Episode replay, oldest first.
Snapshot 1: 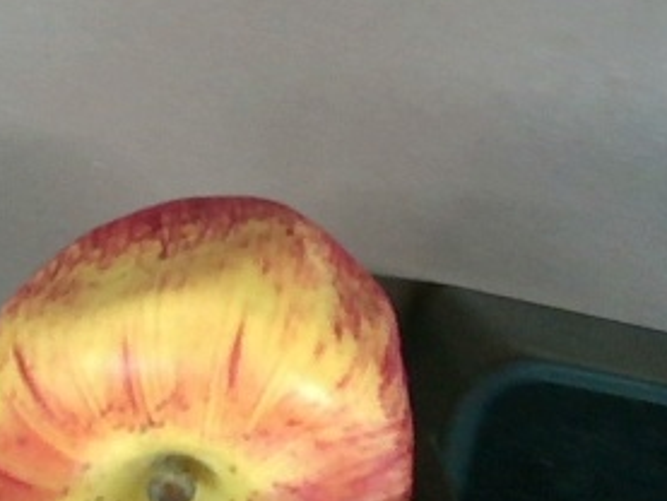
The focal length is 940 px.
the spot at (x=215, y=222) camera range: 5.5 inches
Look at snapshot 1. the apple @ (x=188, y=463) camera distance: 4.9 inches
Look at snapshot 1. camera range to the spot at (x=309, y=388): 4.7 inches
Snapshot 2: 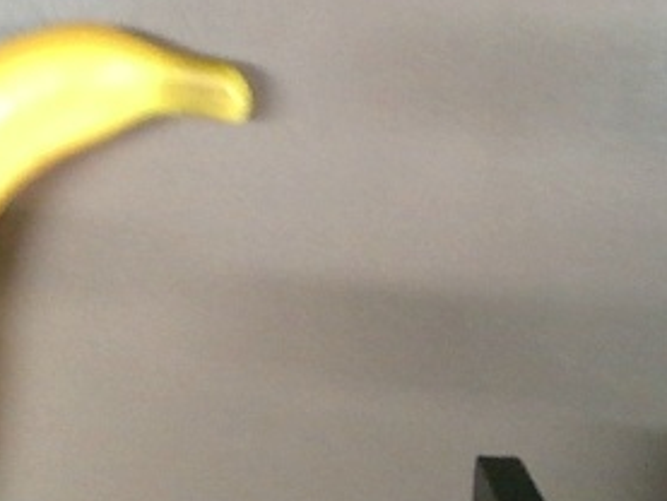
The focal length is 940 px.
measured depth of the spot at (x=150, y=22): 11.2 inches
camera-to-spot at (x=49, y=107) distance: 10.1 inches
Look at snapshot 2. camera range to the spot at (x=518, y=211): 11.8 inches
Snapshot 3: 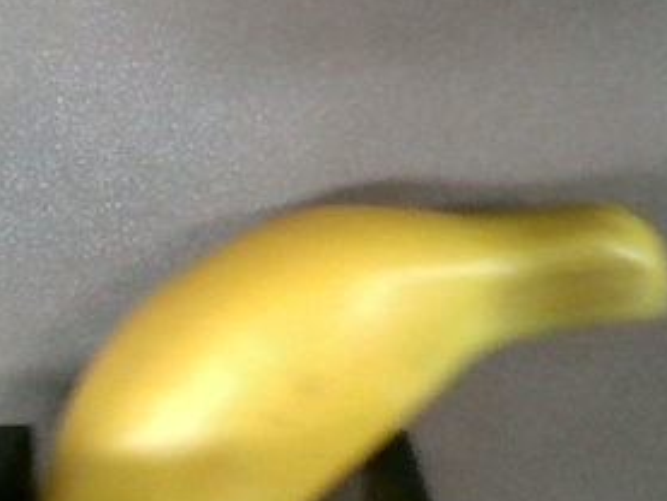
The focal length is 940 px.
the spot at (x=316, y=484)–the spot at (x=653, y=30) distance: 3.4 inches
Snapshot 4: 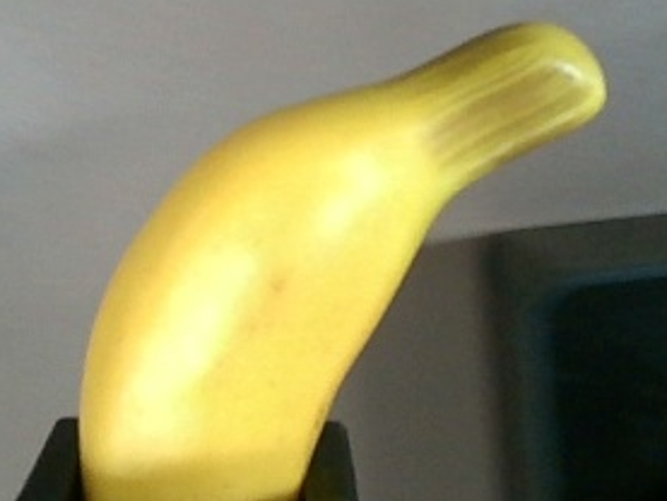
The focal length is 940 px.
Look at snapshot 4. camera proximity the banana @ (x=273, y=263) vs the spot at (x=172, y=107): the banana @ (x=273, y=263)
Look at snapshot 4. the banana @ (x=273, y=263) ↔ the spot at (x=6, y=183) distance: 9.8 inches
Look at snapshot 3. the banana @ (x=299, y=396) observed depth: 5.0 inches
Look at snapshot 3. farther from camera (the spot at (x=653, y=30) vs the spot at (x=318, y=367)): the spot at (x=653, y=30)
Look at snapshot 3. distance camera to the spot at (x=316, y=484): 5.3 inches
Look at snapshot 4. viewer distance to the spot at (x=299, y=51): 13.4 inches
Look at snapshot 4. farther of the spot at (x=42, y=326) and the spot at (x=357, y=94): the spot at (x=42, y=326)
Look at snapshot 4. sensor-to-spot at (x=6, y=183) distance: 13.6 inches
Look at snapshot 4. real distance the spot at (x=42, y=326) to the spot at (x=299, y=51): 5.7 inches
